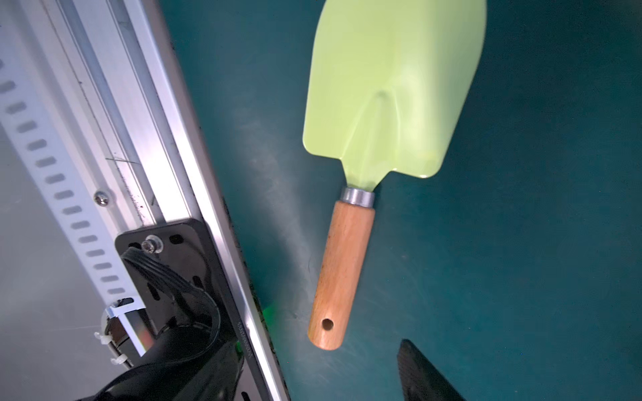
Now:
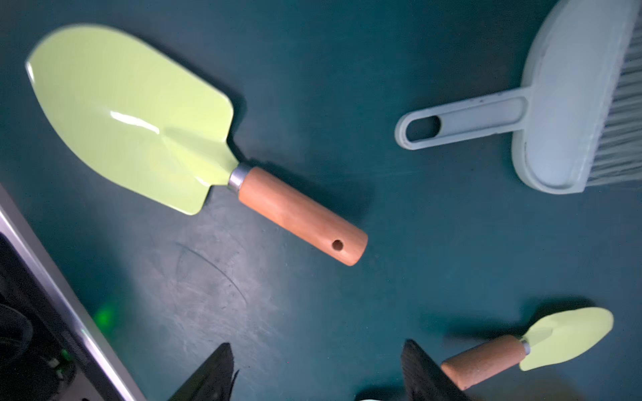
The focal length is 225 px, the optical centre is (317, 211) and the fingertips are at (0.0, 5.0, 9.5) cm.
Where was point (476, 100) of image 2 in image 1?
out of view
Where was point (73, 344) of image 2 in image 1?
[243, 335]
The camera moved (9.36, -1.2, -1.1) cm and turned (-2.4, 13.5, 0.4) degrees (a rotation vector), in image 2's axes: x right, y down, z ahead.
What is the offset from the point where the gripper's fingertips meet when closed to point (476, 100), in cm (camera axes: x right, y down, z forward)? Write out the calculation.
In image 1: out of view, so can't triangulate
Estimated depth ~ 13.1 cm
Right of the camera ~ 9.3 cm
Down from the camera ~ -6.1 cm
Offset = (right, down, depth) - fingertips = (9.3, -6.1, 13.1) - (0.0, 5.0, 9.5) = (9.3, -11.1, 3.6) cm
Is that point where the fingertips would close? no
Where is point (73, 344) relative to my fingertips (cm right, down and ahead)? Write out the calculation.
In image 1: (243, 335)
Lens distortion: small
Without the rotation = (243, 335) rotated by (2.4, -13.5, -0.4) degrees = (182, 337)
Parallax in x = 182 - 73 = 109 px
Pixels from centre = 182 - 317 = -135 px
Depth = (focal length * move right - pixels from centre * move ahead) / parallax = (225 * 9.36 - (-135) * (-1.1)) / 109 = (2106 - 148.5) / 109 = 1957.5 / 109 = 18.0 cm
Right of the camera ~ -19.7 cm
Down from the camera ~ 10.0 cm
Offset = (right, down, depth) - fingertips = (-19.7, 10.0, 18.0) - (0.0, 5.0, 9.5) = (-19.7, 5.0, 8.5) cm
Is that point where the fingertips would close? no
